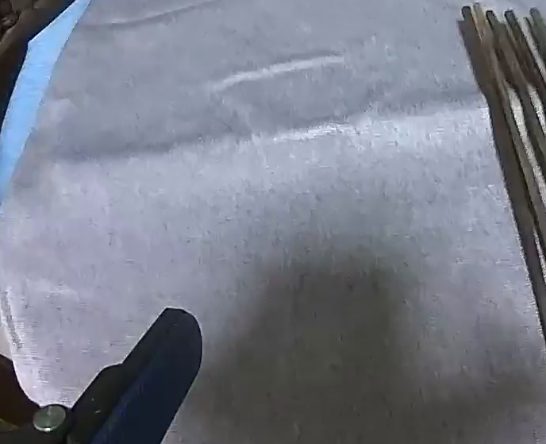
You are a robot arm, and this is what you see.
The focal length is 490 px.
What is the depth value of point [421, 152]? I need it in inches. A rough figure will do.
9 in
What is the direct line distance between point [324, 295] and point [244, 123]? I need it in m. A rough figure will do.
0.12 m
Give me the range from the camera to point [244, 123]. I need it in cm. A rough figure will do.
28 cm
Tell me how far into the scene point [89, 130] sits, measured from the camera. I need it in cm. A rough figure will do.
31 cm
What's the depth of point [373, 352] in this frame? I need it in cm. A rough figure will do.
19 cm
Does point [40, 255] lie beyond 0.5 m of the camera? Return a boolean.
false
